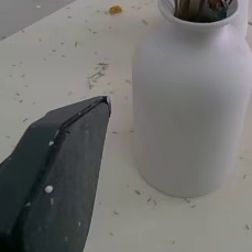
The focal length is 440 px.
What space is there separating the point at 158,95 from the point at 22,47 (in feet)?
0.714

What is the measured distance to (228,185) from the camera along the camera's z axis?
0.314m

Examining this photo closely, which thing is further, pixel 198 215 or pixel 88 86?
pixel 88 86

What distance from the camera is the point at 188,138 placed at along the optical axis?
0.858 feet

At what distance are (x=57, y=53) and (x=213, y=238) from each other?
226 mm

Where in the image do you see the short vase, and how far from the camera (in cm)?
(192,96), 24.0 cm

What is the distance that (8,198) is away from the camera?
2.73 inches

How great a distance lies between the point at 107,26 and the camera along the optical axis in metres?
0.445

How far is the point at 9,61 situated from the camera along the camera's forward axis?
41.3cm

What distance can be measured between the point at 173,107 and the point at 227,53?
0.142 feet

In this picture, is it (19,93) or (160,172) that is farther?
(19,93)

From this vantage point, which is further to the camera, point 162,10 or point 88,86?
point 88,86

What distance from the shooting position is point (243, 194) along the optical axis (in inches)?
12.17

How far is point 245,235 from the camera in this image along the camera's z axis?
0.943ft

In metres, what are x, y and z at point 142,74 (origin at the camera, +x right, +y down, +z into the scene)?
(0.010, -0.030, 0.251)

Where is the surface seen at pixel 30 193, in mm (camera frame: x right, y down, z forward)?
(-14, 10, 69)

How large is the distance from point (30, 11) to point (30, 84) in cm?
11.2

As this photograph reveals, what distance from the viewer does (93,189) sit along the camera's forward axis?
3.79 inches
